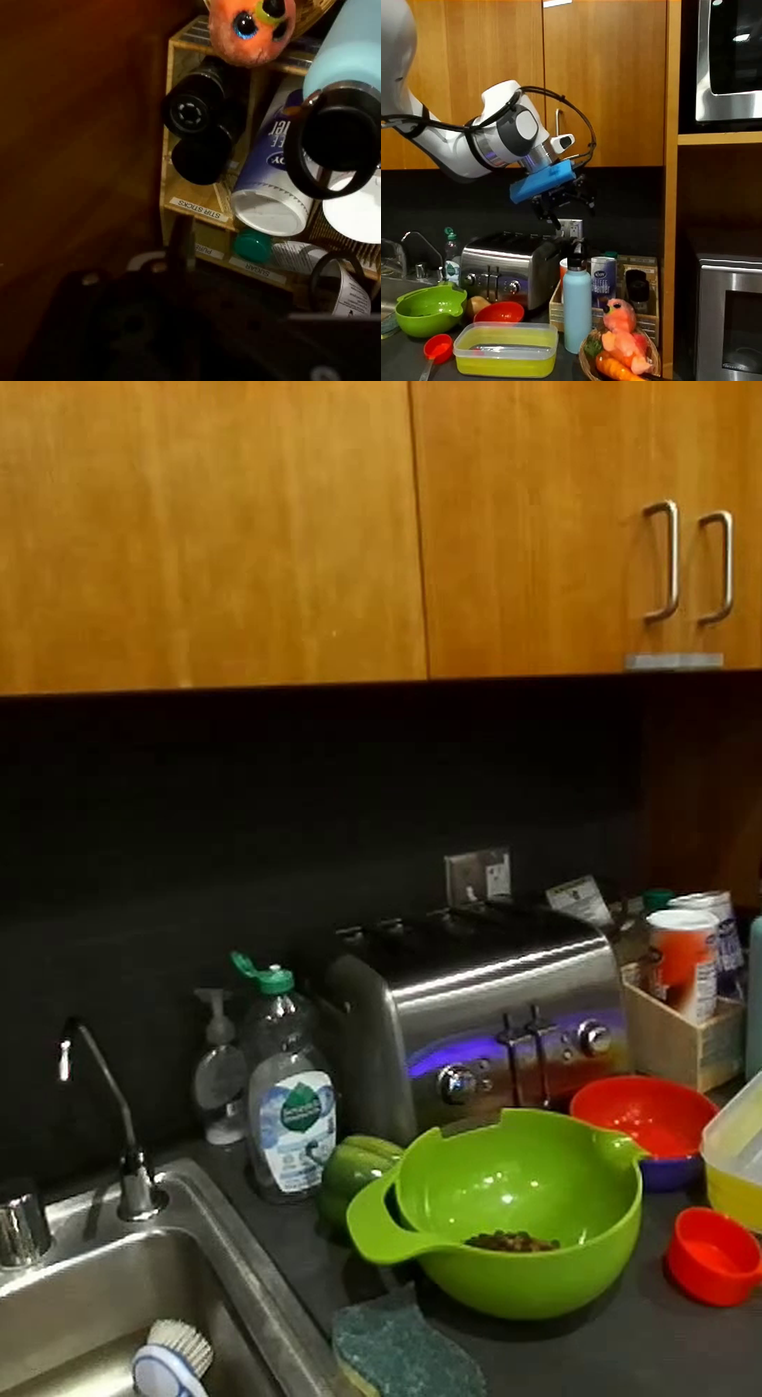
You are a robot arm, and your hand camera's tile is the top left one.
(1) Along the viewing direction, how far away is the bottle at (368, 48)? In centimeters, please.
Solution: approx. 24.5 centimetres
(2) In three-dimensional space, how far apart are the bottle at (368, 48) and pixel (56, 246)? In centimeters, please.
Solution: approx. 30.0 centimetres
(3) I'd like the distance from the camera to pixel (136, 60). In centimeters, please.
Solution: approx. 39.2 centimetres
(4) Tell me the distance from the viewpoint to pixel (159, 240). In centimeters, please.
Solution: approx. 59.9 centimetres
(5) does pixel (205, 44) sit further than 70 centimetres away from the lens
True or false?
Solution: false
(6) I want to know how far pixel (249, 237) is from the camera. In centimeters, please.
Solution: approx. 43.0 centimetres
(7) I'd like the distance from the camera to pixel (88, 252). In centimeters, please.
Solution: approx. 41.6 centimetres
